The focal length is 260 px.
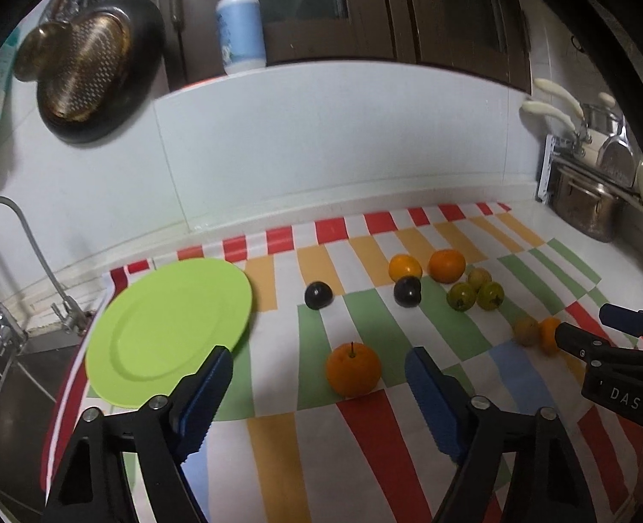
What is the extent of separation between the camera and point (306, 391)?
0.182 metres

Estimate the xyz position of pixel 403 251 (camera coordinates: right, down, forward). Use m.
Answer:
(0.106, -0.013, 0.327)

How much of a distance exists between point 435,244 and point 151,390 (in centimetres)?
36.6

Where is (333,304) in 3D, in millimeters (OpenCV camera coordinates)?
(12, 43, 260)

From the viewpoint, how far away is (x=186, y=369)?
0.193 meters

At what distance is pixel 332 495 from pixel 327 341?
5.16 inches

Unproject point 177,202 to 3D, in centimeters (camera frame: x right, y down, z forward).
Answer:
(-20.5, -8.7, 32.8)

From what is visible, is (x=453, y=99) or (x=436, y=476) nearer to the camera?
(x=436, y=476)

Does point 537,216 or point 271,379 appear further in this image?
point 537,216

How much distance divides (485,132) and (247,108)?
40.3 cm

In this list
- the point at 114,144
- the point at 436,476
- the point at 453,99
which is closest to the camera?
the point at 436,476

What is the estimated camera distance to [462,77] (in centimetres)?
30.5

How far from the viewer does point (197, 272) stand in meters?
0.310

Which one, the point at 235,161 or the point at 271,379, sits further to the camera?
the point at 235,161

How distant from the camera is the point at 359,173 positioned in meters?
0.373

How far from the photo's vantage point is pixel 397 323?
230 mm

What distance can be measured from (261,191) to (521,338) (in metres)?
0.357

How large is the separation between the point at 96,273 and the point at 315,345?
1.287 ft

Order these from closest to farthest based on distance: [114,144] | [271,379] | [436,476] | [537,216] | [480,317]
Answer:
1. [436,476]
2. [271,379]
3. [480,317]
4. [114,144]
5. [537,216]

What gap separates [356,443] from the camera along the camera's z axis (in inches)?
5.65

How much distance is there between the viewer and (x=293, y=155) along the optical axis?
1.106 ft

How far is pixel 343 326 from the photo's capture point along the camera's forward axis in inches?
9.23

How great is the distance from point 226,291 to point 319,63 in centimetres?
31.0
